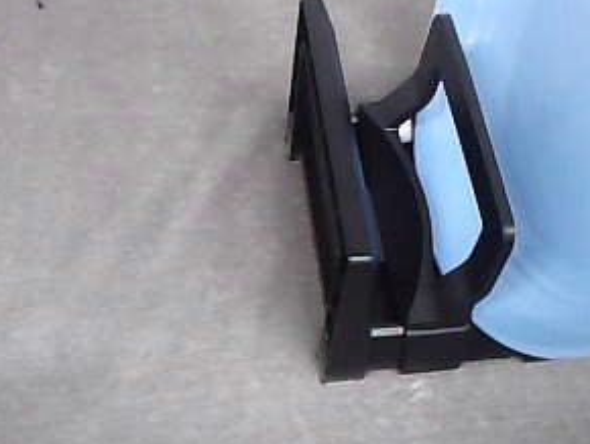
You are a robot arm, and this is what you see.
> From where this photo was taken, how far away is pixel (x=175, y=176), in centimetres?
39.6 cm.
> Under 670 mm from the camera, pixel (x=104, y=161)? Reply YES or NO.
YES.
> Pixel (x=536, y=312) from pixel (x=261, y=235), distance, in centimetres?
11.9 cm.
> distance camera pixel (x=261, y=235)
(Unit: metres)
0.381 m.
